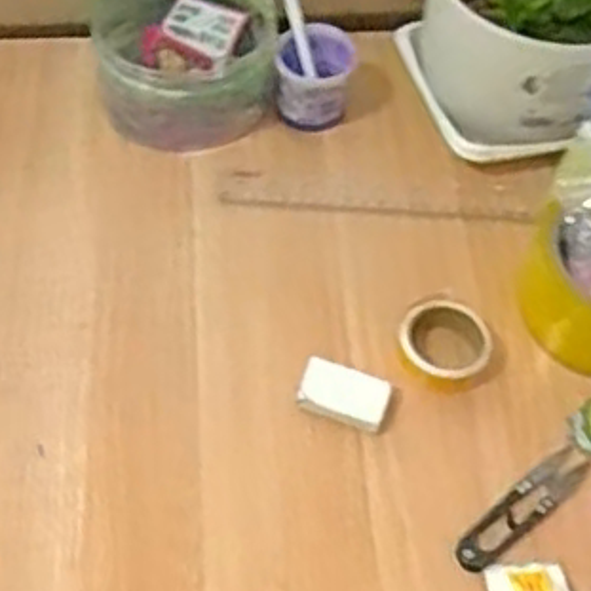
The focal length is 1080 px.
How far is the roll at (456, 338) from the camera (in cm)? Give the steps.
Edge pixels: (398, 342), (494, 342)
Actual size ≈ 5.4 cm
Size in the image = 494 − 398 = 96 px
Depth = focal length × actual size ÷ size in the image = 1080 × 5.4 ÷ 96 = 60.8 cm
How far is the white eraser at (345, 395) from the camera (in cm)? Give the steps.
Edge pixels: (300, 379), (388, 410)
Actual size ≈ 5.2 cm
Size in the image = √((388 − 300)² + (410 − 379)²) = 93 px
Depth = focal length × actual size ÷ size in the image = 1080 × 5.2 ÷ 93 = 60.4 cm
